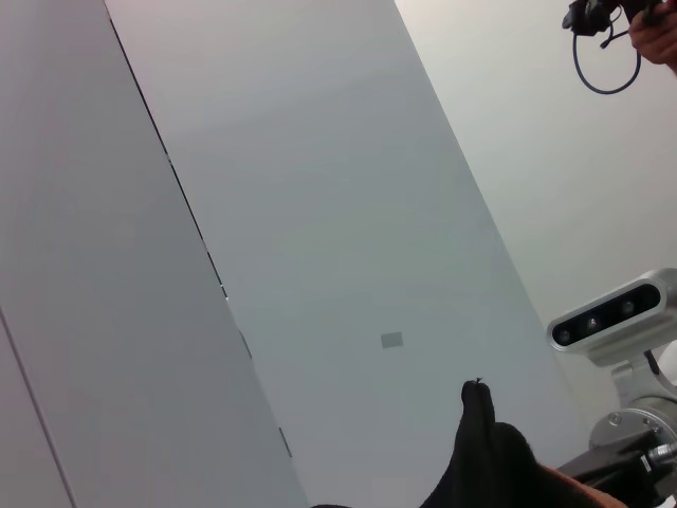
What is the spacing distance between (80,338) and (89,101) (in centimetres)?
37.2

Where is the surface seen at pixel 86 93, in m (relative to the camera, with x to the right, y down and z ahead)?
(-0.331, -0.221, 0.877)

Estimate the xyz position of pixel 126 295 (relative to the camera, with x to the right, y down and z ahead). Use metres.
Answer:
(-0.243, 0.046, 0.767)

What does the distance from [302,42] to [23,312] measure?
2.054ft

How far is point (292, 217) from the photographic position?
39.94 inches

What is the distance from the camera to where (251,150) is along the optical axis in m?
1.02

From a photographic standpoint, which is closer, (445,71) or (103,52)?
(103,52)

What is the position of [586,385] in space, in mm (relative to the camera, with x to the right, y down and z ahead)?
(659, 333, 1680)

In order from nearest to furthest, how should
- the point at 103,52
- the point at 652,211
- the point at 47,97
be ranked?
1. the point at 47,97
2. the point at 103,52
3. the point at 652,211

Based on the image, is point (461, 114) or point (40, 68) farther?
point (461, 114)

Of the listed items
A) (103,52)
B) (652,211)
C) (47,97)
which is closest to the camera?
(47,97)

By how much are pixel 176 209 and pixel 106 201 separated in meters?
0.17

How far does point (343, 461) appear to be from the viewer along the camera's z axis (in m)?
0.99

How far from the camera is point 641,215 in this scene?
1.69 metres

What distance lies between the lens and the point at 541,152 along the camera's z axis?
175.0 centimetres

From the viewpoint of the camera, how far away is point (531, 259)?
1.79 m

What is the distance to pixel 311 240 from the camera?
1011mm

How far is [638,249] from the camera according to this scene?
1699mm

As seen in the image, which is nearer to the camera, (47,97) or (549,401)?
(47,97)

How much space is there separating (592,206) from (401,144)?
922 millimetres

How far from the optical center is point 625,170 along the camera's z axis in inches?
66.75

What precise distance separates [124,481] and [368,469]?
0.45 metres

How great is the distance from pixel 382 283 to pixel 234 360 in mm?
254
